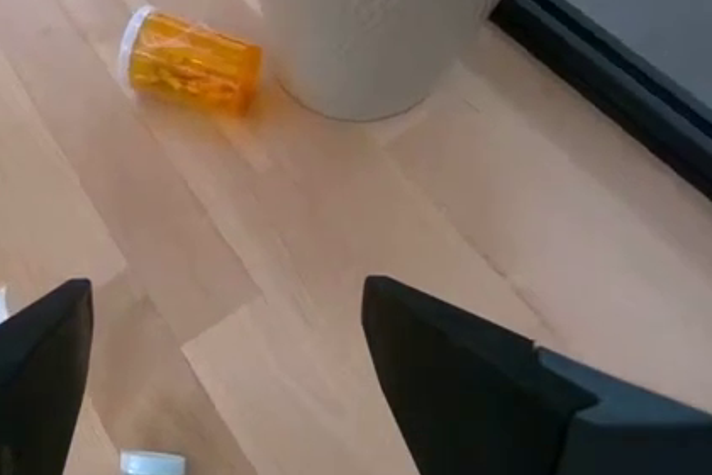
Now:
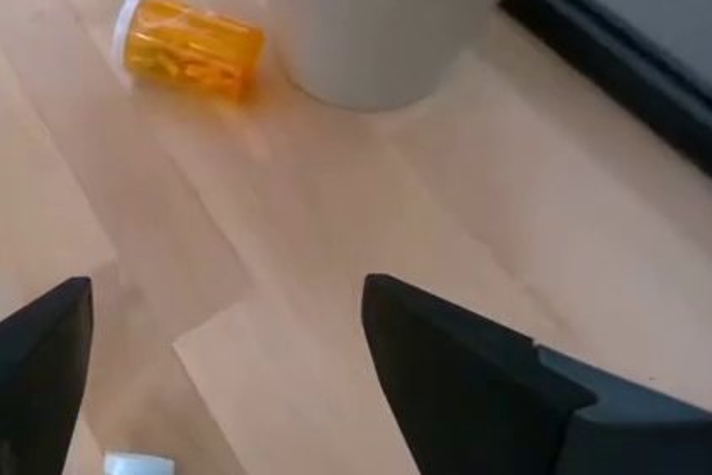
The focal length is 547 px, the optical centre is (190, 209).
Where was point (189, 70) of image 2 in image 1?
[190, 86]
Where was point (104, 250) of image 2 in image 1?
[115, 261]
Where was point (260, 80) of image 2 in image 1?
[259, 94]
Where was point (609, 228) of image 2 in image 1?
[593, 230]
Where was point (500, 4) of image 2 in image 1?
[488, 18]
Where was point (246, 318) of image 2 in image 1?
[251, 322]
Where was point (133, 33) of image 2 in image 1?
[137, 51]
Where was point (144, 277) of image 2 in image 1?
[154, 285]
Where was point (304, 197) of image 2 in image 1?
[303, 206]
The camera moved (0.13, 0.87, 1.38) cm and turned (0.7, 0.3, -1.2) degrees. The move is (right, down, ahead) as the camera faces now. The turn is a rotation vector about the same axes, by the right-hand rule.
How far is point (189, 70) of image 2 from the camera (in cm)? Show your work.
Match in image 1: (190, 86)
Lens distortion: small
With the camera's turn undone = (190, 86) rotated by (-0.7, -0.3, 1.2) degrees = (190, 93)
Parallax in y = 93 - 70 = 23 px
Pixels from centre = 93 - 209 = -116 px
Depth = (focal length × move down - pixels from centre × move ahead) / parallax = (547 × 0.87 - (-116) × 1.38) / 23 = (475.89 - (-160.08)) / 23 = 635.97 / 23 = 27.7 cm
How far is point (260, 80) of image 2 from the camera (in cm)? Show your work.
Match in image 1: (259, 94)
Lens distortion: small
With the camera's turn undone = (259, 94) rotated by (-0.7, -0.3, 1.2) degrees = (258, 102)
Parallax in y = 102 - 80 = 22 px
Pixels from centre = 102 - 209 = -107 px
Depth = (focal length × move down - pixels from centre × move ahead) / parallax = (547 × 0.87 - (-107) × 1.38) / 22 = (475.89 - (-147.66)) / 22 = 623.55 / 22 = 28.3 cm
